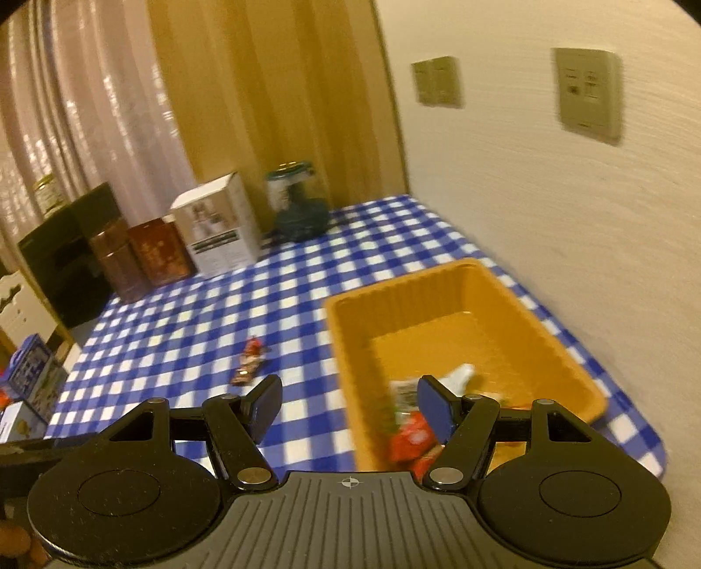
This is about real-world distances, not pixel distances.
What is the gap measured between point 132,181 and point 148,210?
0.610 ft

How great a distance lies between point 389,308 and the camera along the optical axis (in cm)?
42.5

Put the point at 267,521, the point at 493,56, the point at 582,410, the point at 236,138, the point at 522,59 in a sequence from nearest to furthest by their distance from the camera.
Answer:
the point at 267,521, the point at 582,410, the point at 522,59, the point at 493,56, the point at 236,138

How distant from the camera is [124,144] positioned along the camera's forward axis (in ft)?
4.024

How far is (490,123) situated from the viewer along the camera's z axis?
389mm

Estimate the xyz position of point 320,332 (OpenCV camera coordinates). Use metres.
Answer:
(-0.039, 0.043, 0.473)

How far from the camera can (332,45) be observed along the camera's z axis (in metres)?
0.582

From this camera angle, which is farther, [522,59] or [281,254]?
[281,254]

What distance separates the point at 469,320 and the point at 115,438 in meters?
0.423

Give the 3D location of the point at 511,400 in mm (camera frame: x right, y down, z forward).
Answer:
(175, 104, 312)

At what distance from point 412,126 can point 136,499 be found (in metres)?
0.773

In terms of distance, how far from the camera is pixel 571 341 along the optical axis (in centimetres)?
34.7

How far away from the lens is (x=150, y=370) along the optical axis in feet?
1.581

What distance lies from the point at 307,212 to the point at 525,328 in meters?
0.518

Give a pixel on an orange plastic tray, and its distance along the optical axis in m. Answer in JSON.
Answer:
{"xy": [524, 343], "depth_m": 0.320}

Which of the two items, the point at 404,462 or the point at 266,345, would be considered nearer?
the point at 404,462

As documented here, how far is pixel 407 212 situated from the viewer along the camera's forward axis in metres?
0.735

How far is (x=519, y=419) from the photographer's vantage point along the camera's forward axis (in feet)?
0.265
